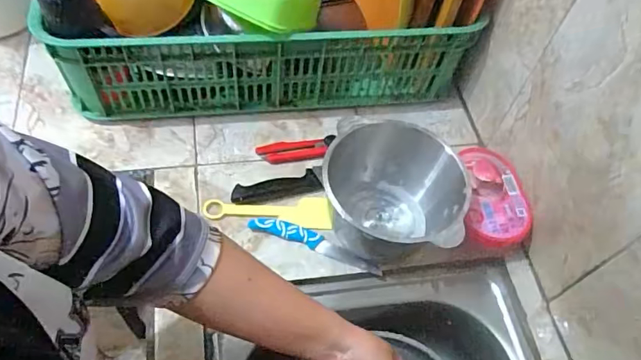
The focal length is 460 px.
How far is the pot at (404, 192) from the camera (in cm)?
57.9
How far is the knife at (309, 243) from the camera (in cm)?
59.5
